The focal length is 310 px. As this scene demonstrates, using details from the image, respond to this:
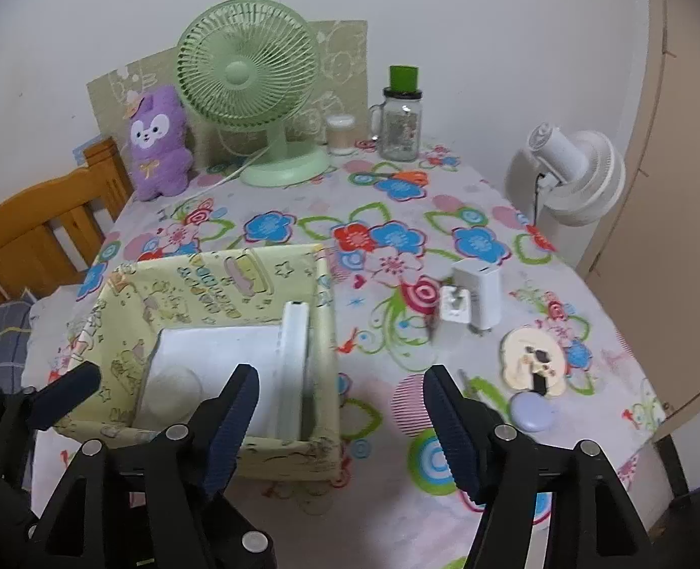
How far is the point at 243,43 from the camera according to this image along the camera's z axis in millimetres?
296

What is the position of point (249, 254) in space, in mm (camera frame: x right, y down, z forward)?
(-77, -24, 230)

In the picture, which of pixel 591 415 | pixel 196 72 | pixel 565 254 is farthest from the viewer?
pixel 565 254

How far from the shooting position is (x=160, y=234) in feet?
1.39

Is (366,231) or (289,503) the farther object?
(366,231)

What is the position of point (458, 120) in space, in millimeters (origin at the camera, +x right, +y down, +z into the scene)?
(270, -408, 659)

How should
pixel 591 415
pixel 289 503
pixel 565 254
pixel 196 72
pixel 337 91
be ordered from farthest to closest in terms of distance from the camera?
1. pixel 565 254
2. pixel 337 91
3. pixel 196 72
4. pixel 591 415
5. pixel 289 503

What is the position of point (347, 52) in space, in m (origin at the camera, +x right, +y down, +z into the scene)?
(0.000, -0.474, 0.502)

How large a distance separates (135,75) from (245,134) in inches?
11.43

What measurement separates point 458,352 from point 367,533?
0.18 meters

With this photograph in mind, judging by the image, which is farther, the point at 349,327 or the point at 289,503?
the point at 349,327

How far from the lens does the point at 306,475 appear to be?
168mm

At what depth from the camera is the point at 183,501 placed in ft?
0.16

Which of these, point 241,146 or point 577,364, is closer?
point 577,364

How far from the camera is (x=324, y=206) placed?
0.45 meters

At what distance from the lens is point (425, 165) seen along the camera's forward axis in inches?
21.71

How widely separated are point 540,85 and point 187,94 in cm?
84.3

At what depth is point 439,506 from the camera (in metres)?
0.18

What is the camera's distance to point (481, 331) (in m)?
0.29

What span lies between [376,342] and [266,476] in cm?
15.9

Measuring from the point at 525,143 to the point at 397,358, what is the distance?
814mm

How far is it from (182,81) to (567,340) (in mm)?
608

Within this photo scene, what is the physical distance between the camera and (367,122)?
2.057 ft
